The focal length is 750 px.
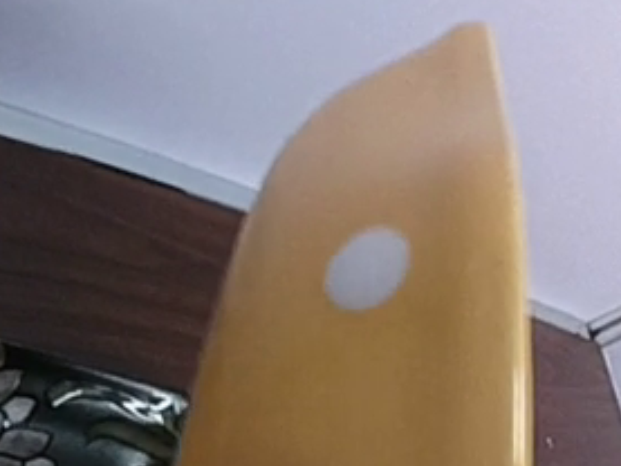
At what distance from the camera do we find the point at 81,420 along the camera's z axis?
29.0 centimetres

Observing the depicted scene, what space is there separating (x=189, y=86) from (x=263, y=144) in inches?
2.82

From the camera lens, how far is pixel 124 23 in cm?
35.9

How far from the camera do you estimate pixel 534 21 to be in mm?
421

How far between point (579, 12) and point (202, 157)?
0.800ft

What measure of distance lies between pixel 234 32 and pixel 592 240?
0.434 m

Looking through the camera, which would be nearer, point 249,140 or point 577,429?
point 249,140

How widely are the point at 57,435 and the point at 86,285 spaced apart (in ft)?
0.290

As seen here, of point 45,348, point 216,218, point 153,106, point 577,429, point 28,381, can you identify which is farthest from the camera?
point 577,429

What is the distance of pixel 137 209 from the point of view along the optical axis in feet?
1.313

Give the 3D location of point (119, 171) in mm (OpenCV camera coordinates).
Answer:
(-104, -35, 405)

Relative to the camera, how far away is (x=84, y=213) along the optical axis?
0.371 m

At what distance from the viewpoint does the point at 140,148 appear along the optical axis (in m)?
0.434

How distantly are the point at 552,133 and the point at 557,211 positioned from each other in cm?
11.7

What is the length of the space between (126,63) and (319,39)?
0.103 meters

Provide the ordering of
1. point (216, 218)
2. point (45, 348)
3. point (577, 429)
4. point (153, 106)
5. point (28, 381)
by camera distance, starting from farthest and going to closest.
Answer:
1. point (577, 429)
2. point (216, 218)
3. point (153, 106)
4. point (45, 348)
5. point (28, 381)

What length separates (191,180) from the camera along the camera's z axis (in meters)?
0.448

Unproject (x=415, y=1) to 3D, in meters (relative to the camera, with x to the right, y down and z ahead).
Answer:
(0.057, -0.125, 0.392)

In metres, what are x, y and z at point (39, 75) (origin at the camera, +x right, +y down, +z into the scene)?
(-0.138, -0.085, 0.371)

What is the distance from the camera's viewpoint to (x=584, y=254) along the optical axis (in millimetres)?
698

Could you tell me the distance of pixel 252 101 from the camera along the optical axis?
429 millimetres

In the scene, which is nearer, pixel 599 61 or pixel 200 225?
pixel 200 225
